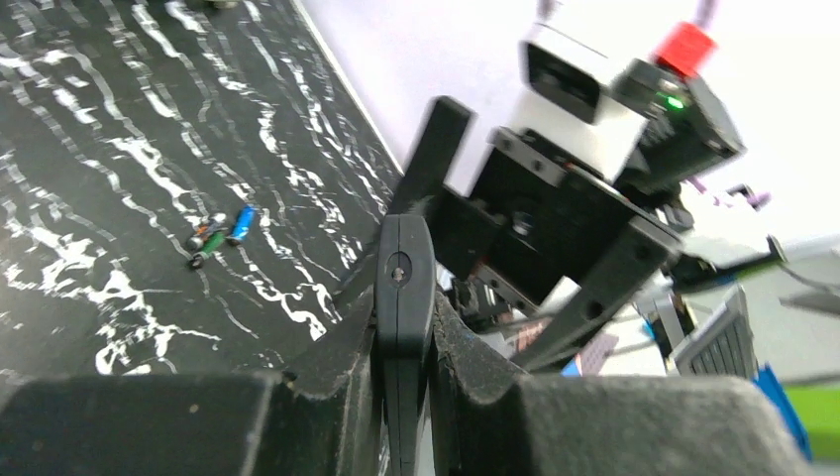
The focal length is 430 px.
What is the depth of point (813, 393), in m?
2.163
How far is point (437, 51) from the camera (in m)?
0.695
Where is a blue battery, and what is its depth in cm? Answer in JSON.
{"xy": [246, 215], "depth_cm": 41.4}
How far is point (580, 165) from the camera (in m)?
0.211
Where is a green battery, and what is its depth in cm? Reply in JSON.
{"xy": [214, 242], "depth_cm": 37.3}
